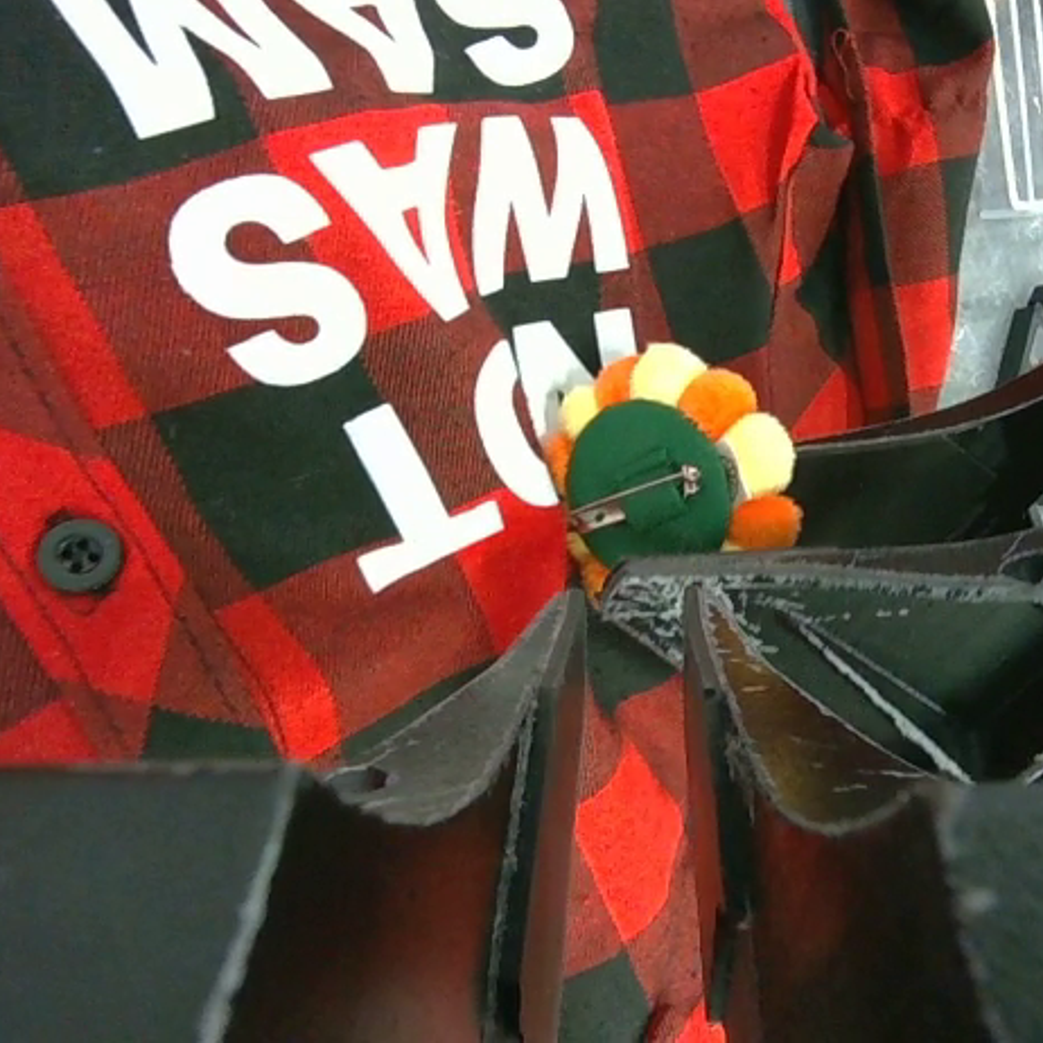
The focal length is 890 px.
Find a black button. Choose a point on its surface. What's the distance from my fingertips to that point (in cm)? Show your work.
Where the fingertips would meet: pixel (631, 615), depth ≈ 14.9 cm
Black button: pixel (80, 551), depth ≈ 14.3 cm
Forward = object depth − fingertip depth = 14.3 − 14.9 = -0.6 cm
Right of the fingertips ≈ -9.0 cm
Down from the fingertips ≈ -1.1 cm
Total distance = √(forward² + right² + down²) = √((-0.6)² + (-9.0)² + (-1.1)²) = 9.1 cm
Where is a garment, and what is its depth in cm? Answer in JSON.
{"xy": [276, 235], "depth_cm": 16.3}
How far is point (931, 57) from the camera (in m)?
0.302
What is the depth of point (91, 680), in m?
0.139
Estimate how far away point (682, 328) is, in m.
0.250
